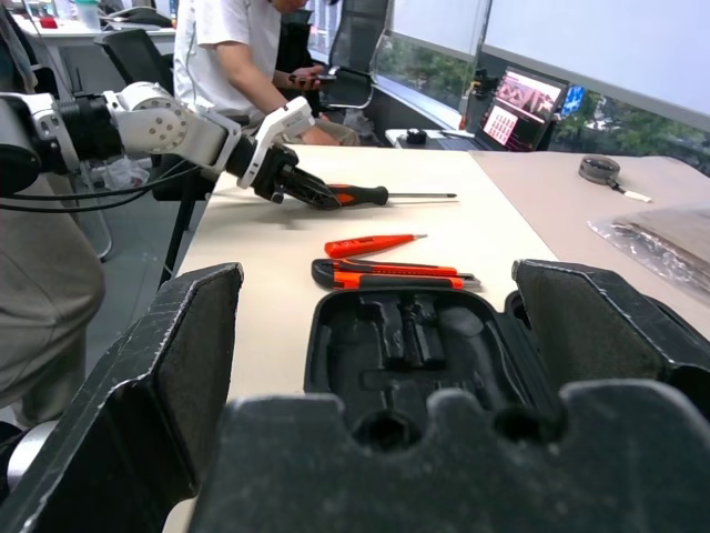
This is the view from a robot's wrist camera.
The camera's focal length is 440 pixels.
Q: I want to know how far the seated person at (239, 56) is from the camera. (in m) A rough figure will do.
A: 1.08 metres
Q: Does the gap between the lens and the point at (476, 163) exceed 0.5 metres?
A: yes
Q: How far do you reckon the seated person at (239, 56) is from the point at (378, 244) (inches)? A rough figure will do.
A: 34 inches
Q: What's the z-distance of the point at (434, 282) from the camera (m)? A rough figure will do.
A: 0.38 metres
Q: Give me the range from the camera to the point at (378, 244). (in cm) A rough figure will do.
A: 45 centimetres
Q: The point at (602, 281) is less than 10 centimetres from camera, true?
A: yes
